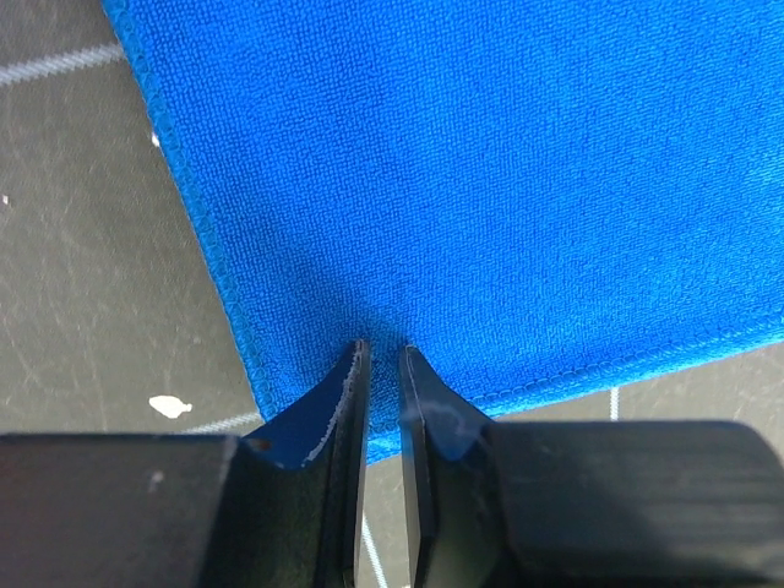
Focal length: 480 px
1. Is the blue cloth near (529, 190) to your left, gripper-wise? Answer yes or no.
no
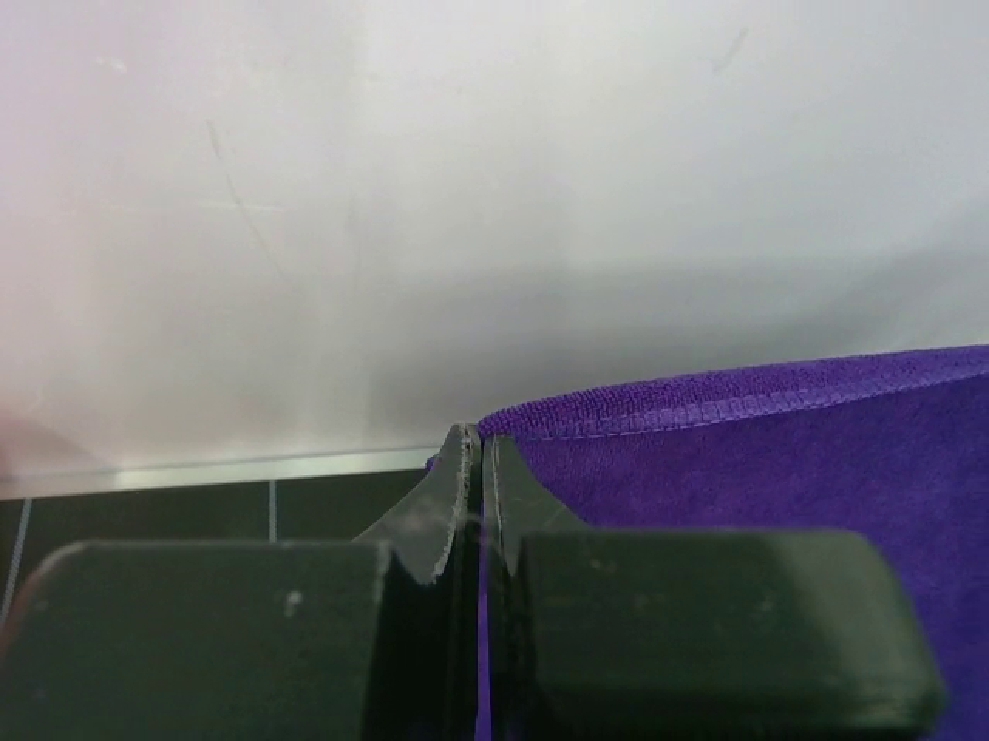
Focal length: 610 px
2. Is the purple cloth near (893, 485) to your left, gripper-wise? Answer yes or no.
no
